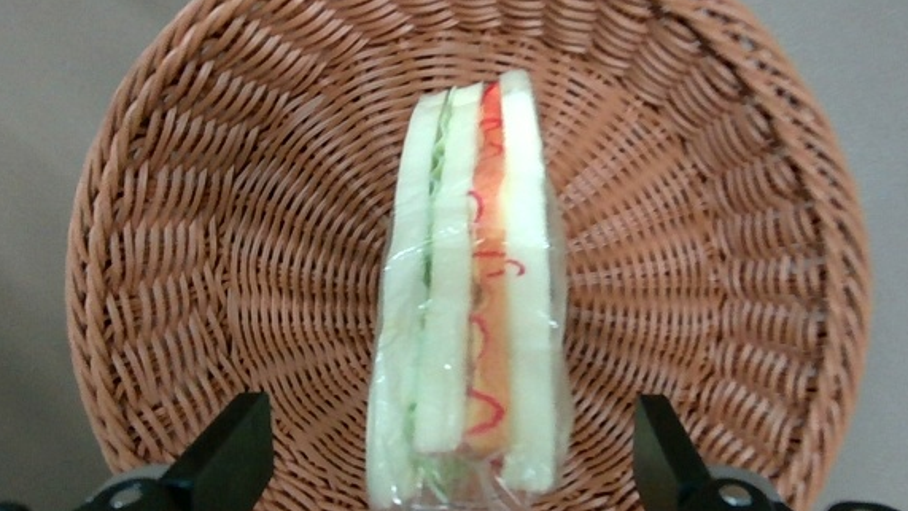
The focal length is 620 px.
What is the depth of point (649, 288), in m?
0.256
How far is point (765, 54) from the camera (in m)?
0.207
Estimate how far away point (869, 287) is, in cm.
21.3
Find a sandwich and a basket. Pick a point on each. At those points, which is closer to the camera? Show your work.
Sandwich: at (466, 311), depth ≈ 17.3 cm
Basket: at (229, 180), depth ≈ 26.1 cm
Compare the depths: 17.3 < 26.1
Answer: sandwich
